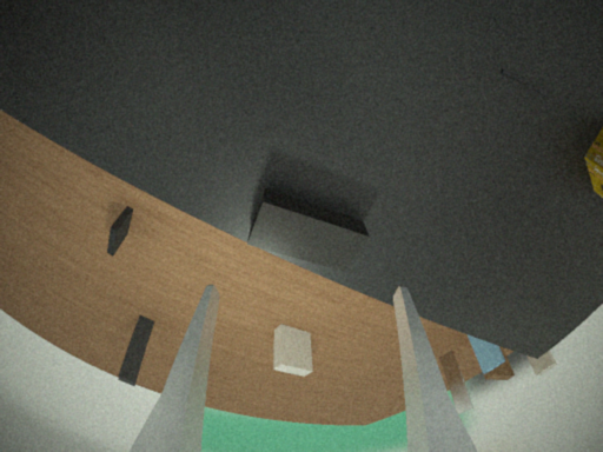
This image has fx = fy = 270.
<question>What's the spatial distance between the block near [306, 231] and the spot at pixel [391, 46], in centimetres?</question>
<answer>16.1</answer>
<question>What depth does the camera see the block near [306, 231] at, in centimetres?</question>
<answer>22.4</answer>
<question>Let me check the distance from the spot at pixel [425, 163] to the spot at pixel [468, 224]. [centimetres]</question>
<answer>10.1</answer>
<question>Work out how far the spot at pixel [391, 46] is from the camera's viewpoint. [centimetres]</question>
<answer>15.7</answer>
